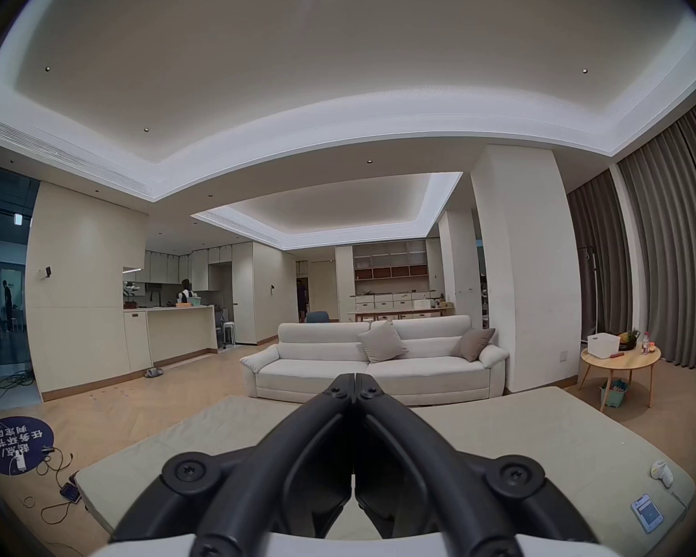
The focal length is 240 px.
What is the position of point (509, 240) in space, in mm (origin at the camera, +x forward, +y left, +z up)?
(1663, -1345, 313)

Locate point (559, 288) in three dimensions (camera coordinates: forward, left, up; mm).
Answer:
(1542, -1866, -97)

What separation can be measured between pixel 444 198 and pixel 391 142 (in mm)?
1834

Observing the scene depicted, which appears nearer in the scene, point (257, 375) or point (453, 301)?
point (257, 375)

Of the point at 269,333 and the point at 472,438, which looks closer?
the point at 472,438

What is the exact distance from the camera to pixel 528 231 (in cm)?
162.4

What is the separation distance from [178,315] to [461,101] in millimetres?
4837

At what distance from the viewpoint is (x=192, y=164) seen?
215.9 centimetres

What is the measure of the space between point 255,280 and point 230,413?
437.3 centimetres

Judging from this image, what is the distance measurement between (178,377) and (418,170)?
414.0 centimetres

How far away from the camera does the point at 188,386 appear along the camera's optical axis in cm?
242.0

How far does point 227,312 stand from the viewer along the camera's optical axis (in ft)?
17.459

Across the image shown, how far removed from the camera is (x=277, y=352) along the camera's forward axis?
2746mm

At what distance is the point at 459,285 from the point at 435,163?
2.174m

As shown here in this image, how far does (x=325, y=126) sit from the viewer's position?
73.15 inches

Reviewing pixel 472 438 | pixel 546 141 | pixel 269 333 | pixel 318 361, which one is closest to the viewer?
pixel 472 438

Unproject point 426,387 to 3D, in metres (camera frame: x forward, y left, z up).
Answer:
(1.868, -0.677, -0.964)

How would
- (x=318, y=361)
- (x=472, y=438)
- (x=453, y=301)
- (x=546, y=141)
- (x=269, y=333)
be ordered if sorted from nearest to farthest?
(x=472, y=438) < (x=546, y=141) < (x=318, y=361) < (x=453, y=301) < (x=269, y=333)

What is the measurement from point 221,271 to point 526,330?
6.070 metres

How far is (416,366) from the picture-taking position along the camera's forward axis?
6.772 feet

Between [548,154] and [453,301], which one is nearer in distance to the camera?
[548,154]

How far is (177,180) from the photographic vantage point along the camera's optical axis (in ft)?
7.264

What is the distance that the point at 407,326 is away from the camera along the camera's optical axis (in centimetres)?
252.8
